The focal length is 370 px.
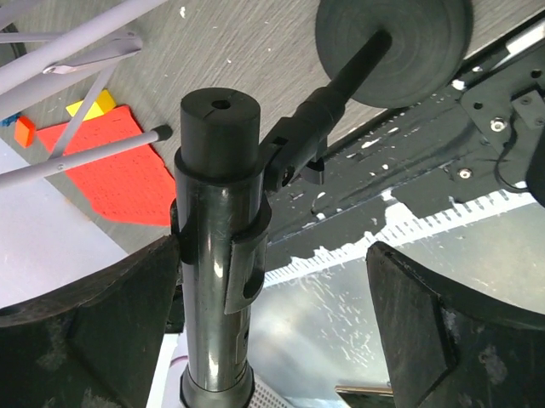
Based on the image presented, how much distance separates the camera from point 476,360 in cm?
6.7

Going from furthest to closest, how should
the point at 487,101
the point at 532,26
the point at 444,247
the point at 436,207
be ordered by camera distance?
the point at 444,247, the point at 436,207, the point at 487,101, the point at 532,26

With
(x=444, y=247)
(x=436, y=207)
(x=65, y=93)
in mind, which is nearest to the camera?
(x=436, y=207)

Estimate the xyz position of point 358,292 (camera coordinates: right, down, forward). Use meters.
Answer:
(0.119, 0.122, 0.502)

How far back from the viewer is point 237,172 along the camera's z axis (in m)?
0.120

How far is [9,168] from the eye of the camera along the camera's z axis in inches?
32.43

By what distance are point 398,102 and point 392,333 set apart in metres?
0.225

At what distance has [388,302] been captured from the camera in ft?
0.393

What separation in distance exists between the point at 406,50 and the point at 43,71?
0.257m

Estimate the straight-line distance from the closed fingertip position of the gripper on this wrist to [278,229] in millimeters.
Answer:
351

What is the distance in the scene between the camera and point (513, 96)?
25.6 centimetres

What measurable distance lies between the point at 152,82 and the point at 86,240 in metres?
0.568

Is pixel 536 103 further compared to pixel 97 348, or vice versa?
pixel 536 103

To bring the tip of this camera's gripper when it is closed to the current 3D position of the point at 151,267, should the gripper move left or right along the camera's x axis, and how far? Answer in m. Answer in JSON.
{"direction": "left", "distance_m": 0.038}

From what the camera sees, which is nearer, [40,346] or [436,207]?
[40,346]

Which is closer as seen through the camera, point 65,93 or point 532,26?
point 532,26

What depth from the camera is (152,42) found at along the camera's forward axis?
0.399 metres

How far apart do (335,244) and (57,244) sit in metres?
0.670

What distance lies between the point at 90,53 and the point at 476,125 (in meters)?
0.331

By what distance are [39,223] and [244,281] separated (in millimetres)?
842

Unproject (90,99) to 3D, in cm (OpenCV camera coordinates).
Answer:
(-18.1, -10.5, 36.8)

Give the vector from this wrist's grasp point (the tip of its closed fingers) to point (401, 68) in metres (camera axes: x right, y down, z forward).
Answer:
(0.097, -0.119, 0.124)

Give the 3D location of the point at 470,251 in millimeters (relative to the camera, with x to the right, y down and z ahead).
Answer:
(201, 48, 368)

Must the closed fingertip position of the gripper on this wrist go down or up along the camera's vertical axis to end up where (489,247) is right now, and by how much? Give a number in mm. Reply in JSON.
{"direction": "down", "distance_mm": 26}

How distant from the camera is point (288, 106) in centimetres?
36.6

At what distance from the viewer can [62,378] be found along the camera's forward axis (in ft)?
0.231

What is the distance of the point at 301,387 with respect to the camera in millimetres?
836
